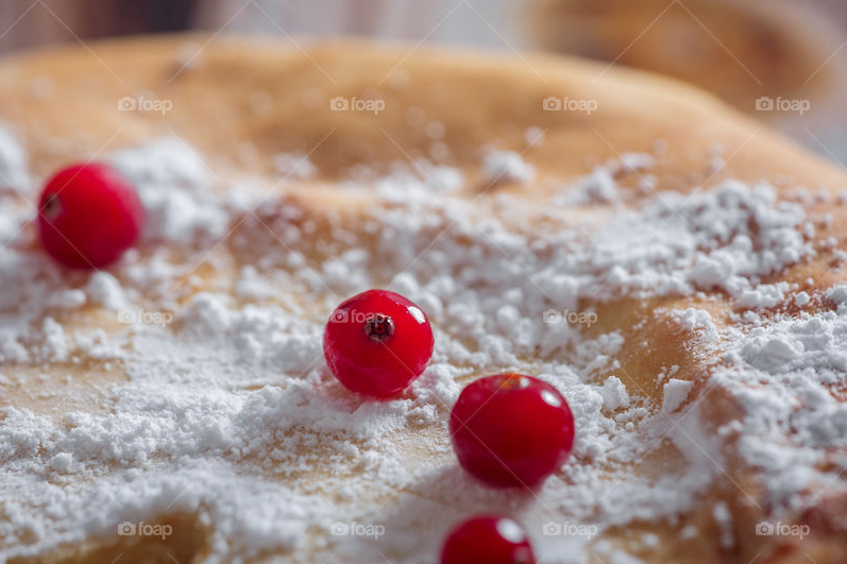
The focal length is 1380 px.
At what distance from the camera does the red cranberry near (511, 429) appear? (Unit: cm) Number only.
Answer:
13.3
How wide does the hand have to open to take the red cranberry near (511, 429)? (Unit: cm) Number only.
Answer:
1.1
